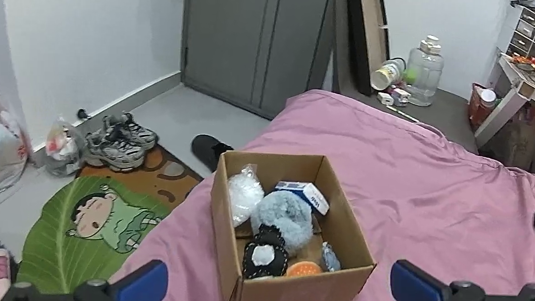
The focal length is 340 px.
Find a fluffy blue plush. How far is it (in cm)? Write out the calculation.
Pixel: (284, 220)
Edge pixels: (258, 204), (312, 235)
Span in pixels = √((312 − 258)² + (235 − 204)²) = 62 px
Physical span ≈ 8.4 cm
Distance from the camera = focal length × physical span / span in pixels = 340 × 8.4 / 62 = 46.1 cm
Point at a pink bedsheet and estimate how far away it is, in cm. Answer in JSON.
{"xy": [443, 206], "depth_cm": 60.2}
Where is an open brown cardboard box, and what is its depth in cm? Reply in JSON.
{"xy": [284, 243], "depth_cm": 41.9}
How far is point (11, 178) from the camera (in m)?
1.002
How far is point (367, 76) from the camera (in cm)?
98.3
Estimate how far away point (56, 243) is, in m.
0.901
